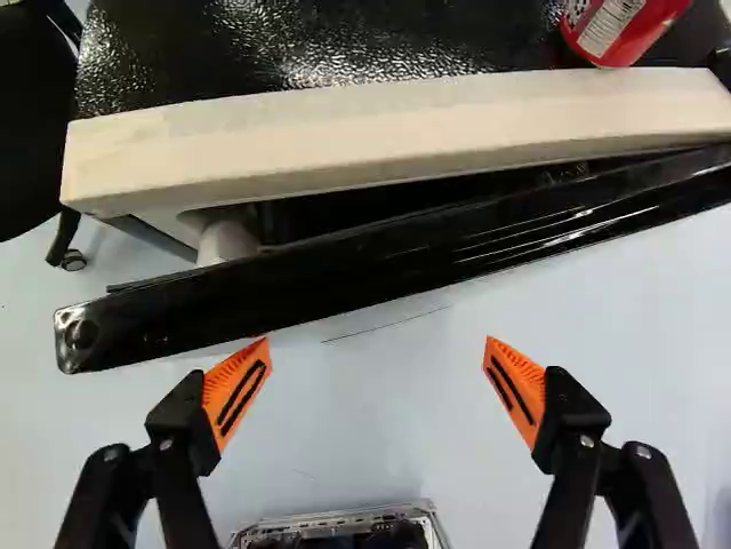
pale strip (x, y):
<377, 132>
